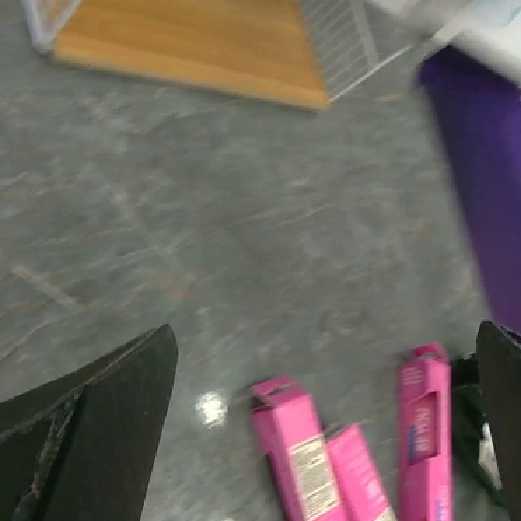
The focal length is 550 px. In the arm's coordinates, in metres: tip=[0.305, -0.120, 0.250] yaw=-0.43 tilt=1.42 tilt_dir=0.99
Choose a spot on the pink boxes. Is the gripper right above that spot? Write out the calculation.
Pink boxes: pixel (324, 506)
Going straight down, the gripper lands at: (24, 444)
Gap right in the picture ≈ 0.204 m
Gap up in the picture ≈ -0.023 m
Picture right, in the arm's axes = (cos(yaw), sin(yaw)) = (cos(-0.43), sin(-0.43)) = (0.909, -0.417)
Picture up, in the arm's axes = (-sin(yaw), cos(yaw)) = (0.417, 0.909)
Move = gap right × picture right + gap up × picture up = 0.204 × (0.909, -0.417) + (-0.023) × (0.417, 0.909) = (0.176, -0.106) m
New position = tip + move = (0.305, -0.120) + (0.176, -0.106) = (0.481, -0.226) m
Length of the move = √(0.176² + (-0.106)²) = 0.205 m
Lined up (within 0.02 m)? 0.205 ≥ 0.02, so no
